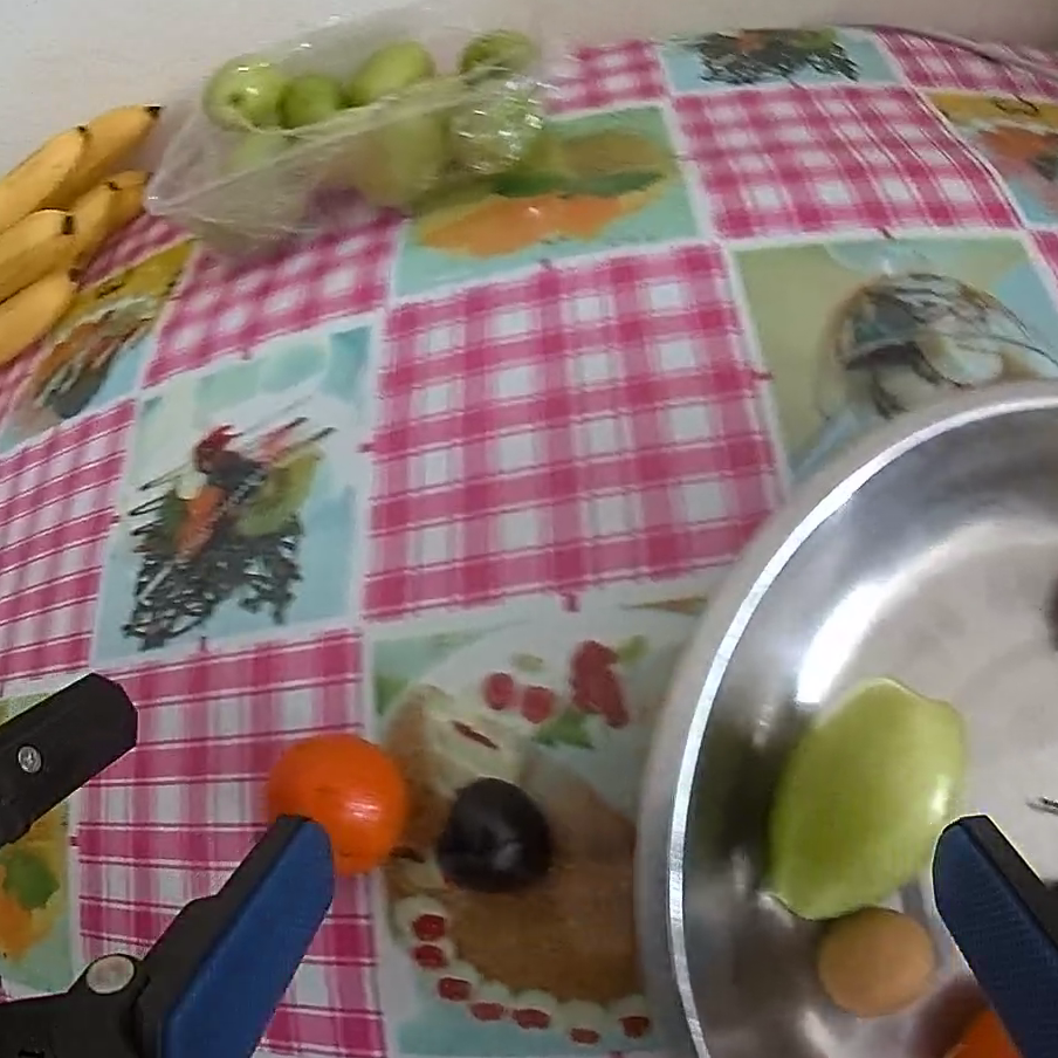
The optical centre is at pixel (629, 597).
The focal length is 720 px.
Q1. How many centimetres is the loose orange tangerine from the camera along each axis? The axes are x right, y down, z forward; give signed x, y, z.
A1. (-6.6, 4.2, 15.1)

